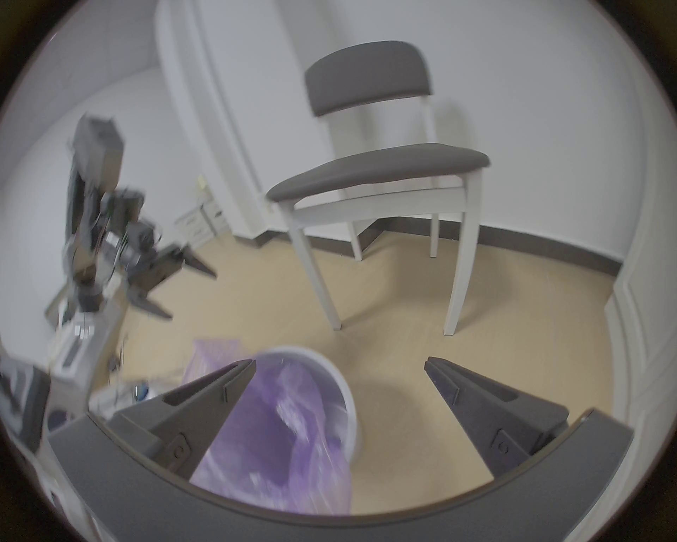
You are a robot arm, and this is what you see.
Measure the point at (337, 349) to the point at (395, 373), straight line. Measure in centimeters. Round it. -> 18 cm or so.
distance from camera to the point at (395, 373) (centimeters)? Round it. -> I'd say 41 cm.
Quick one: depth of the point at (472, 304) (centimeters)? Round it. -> I'd estimate 49 cm.
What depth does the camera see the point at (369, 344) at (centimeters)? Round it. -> 49 cm from the camera.
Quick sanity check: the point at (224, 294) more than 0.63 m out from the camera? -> Yep
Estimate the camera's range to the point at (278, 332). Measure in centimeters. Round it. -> Depth: 61 cm.
